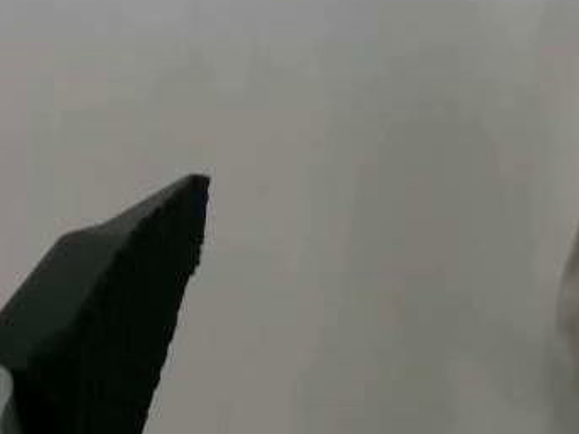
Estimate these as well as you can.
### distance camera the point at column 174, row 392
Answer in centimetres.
~50.7 centimetres.

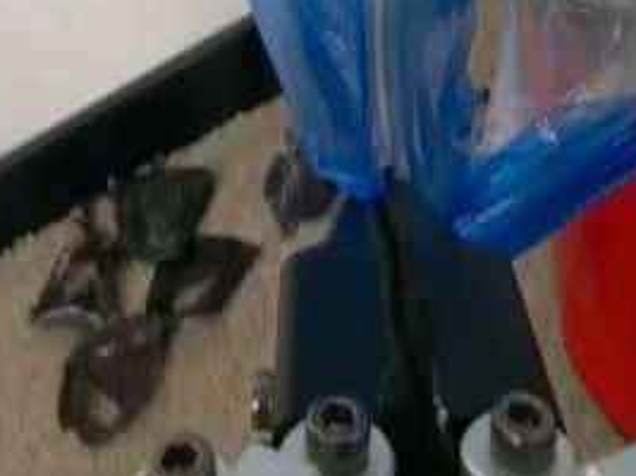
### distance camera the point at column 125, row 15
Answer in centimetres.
~46.2 centimetres.

